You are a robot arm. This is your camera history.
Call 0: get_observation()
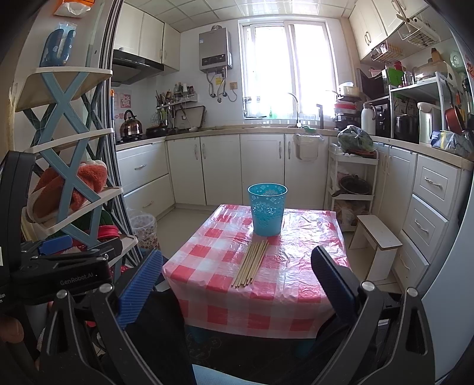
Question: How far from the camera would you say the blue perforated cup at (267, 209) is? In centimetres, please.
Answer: Measured from the camera, the blue perforated cup at (267, 209) is 57.0 centimeters away.

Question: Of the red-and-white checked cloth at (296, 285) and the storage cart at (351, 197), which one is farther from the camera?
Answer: Depth comparison of the storage cart at (351, 197) and the red-and-white checked cloth at (296, 285): the farther is the storage cart.

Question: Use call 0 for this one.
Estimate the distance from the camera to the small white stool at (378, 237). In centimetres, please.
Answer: The estimated depth of the small white stool at (378, 237) from the camera is 76.2 centimeters.

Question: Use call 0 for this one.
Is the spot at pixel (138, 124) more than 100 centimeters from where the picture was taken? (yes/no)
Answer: yes

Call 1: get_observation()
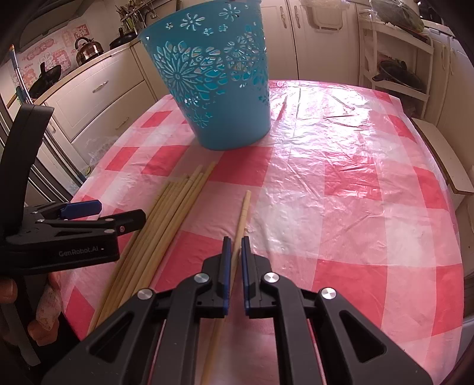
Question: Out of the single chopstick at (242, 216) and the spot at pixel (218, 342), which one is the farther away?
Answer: Of the single chopstick at (242, 216) and the spot at pixel (218, 342), the more distant from the viewpoint is the single chopstick at (242, 216).

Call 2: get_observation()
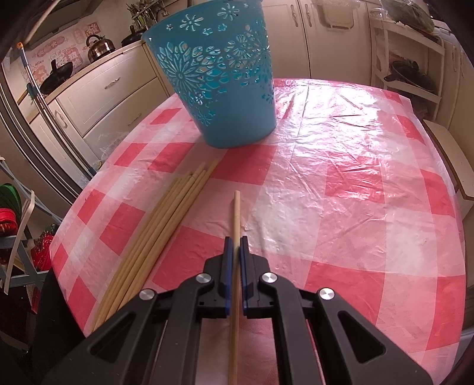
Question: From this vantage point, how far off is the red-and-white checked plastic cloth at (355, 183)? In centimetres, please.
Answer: From the viewpoint of this photo, the red-and-white checked plastic cloth at (355, 183) is 13.2 centimeters away.

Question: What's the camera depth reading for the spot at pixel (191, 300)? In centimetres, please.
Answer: In camera coordinates, the spot at pixel (191, 300) has a depth of 6.4 centimeters.

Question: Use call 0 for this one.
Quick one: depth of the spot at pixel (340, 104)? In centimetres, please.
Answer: From the lens, the spot at pixel (340, 104) is about 132.0 centimeters away.

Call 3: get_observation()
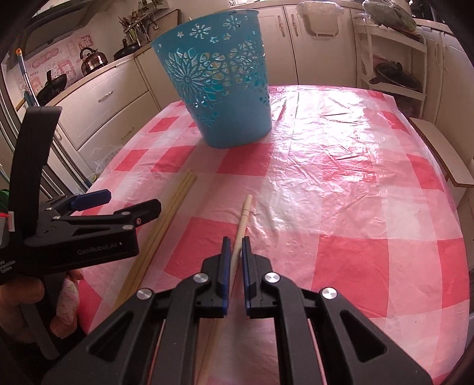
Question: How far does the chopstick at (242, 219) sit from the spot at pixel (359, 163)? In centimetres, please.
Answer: Going straight from the spot at pixel (359, 163) to the chopstick at (242, 219) covers 12.8 centimeters.

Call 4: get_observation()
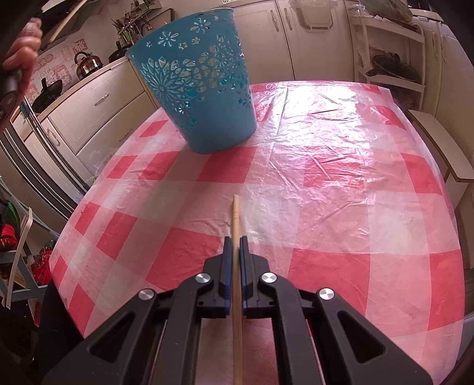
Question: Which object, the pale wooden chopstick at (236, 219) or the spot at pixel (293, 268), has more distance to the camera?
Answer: Checking the pale wooden chopstick at (236, 219) against the spot at pixel (293, 268), the farther from the camera turns out to be the pale wooden chopstick at (236, 219).

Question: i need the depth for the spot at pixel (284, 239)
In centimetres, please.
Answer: The camera's distance to the spot at pixel (284, 239) comes out to 12.3 centimeters.

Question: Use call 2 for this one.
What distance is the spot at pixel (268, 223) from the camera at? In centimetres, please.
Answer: The range from the camera to the spot at pixel (268, 223) is 13.5 centimeters.

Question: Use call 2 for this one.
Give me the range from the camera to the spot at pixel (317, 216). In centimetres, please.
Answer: The camera's distance to the spot at pixel (317, 216) comes out to 12.6 centimeters.

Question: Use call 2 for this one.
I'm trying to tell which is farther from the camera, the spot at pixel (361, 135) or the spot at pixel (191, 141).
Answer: Out of the spot at pixel (361, 135) and the spot at pixel (191, 141), the one further from the camera is the spot at pixel (191, 141).

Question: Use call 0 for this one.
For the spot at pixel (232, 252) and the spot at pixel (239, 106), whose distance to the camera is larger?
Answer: Comparing how far the spot at pixel (232, 252) and the spot at pixel (239, 106) are from the camera, the farther is the spot at pixel (239, 106).

